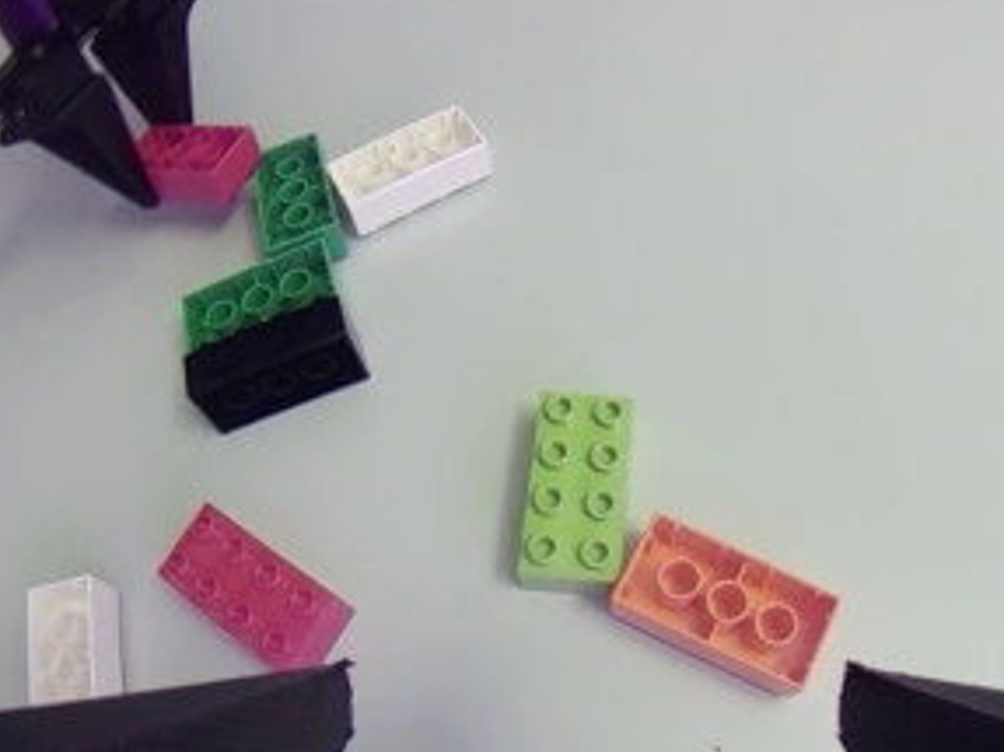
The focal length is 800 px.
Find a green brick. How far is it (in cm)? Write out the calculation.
Pixel: (578, 463)
Opposite edges: (529, 488), (624, 493)
Size in the image = √((624 − 529)² + (493 − 488)²) = 95 px
True size ≈ 2.9 cm
Distance from the camera = focal length × true size / size in the image = 800 × 2.9 / 95 = 24.4 cm
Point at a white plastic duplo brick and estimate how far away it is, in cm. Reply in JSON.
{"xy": [400, 173], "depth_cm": 30.8}
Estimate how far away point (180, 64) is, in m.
0.273
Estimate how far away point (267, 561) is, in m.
0.239
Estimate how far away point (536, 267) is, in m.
0.305
